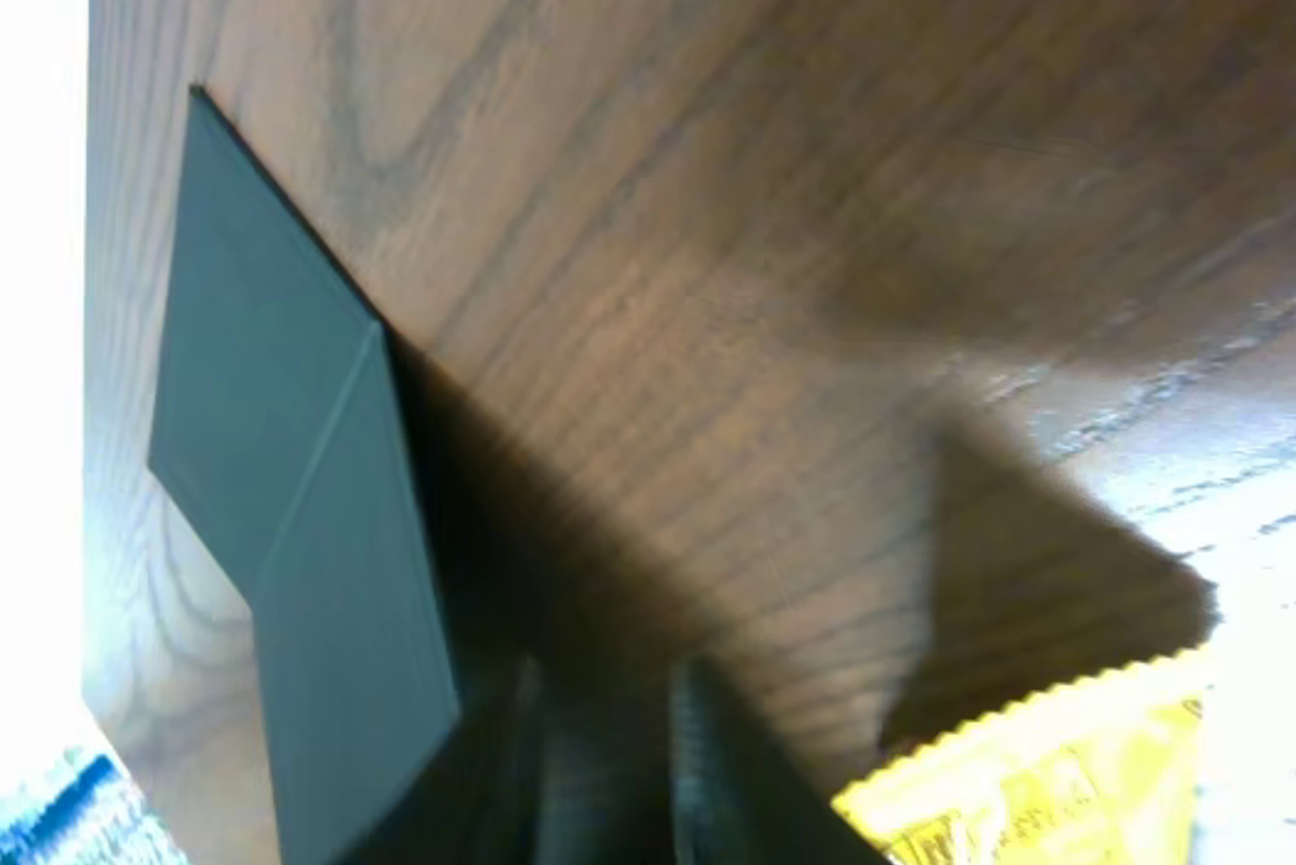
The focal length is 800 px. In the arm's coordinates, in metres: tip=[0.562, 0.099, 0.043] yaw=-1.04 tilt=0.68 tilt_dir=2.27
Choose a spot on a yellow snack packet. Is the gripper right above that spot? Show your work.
Yellow snack packet: at (1053, 784)
Going straight down, the gripper lands at: (799, 509)
Offset right in the image ≈ 0.045 m
Offset up in the image ≈ -0.009 m
Image right, in the arm's axes = (cos(yaw), sin(yaw)) = (cos(-1.04), sin(-1.04)) = (0.506, -0.862)
Image up, in the arm's axes = (-sin(yaw), cos(yaw)) = (0.862, 0.506)
Move = offset right × image right + offset up × image up = 0.045 × (0.506, -0.862) + (-0.009) × (0.862, 0.506) = (0.015, -0.043) m
Goal = tip + move = (0.562, 0.099) + (0.015, -0.043) = (0.577, 0.056) m
Distance to move = √(0.015² + (-0.043)²) = 0.046 m
Lined up (within 0.02 m)? 0.046 ≥ 0.02, so no
